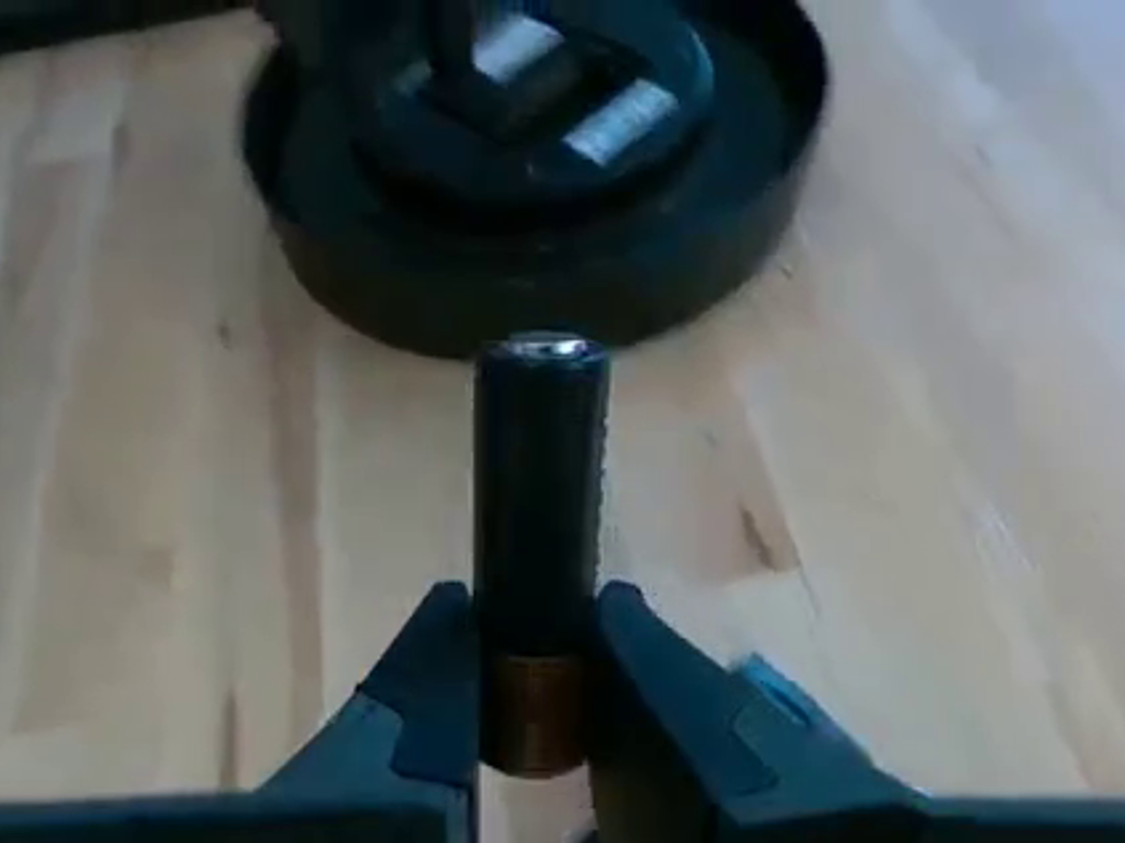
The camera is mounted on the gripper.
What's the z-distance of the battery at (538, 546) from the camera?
The camera is 8.8 cm from the battery at (538, 546).
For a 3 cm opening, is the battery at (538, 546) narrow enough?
yes
